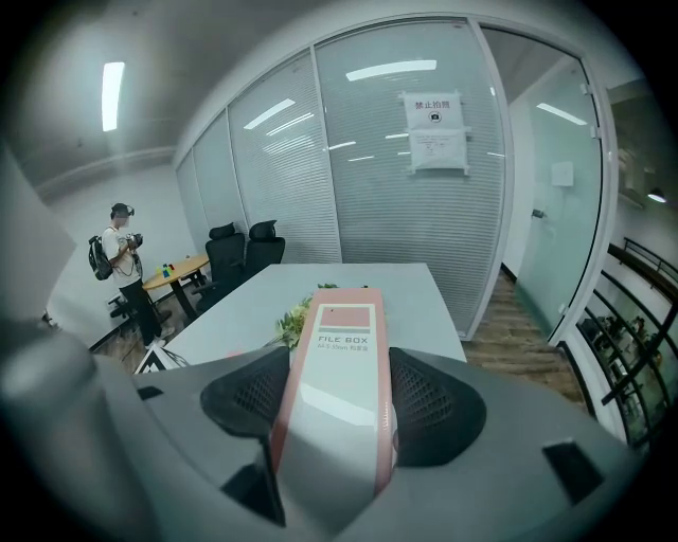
For this image, is the surface at x=324, y=379 less than 6 cm away from the camera? Answer yes or no.
Answer:
No.
For this image, is the surface at x=361, y=291 less than 5 cm away from the camera? Answer yes or no.
Answer:
No.
For this image, is the surface at x=333, y=253 less than 60 cm away from the camera? Answer yes or no.
Answer:
No.
For this image, is the surface at x=338, y=213 less than 200 cm away from the camera? Answer yes or no.
Answer:
Yes.
For this image, is the surface at x=255, y=335 less than 20 cm away from the camera? Answer yes or no.
Answer:
No.
For this image, is the surface at x=429, y=170 less than 200 cm away from the camera? Answer yes or no.
Answer:
Yes.
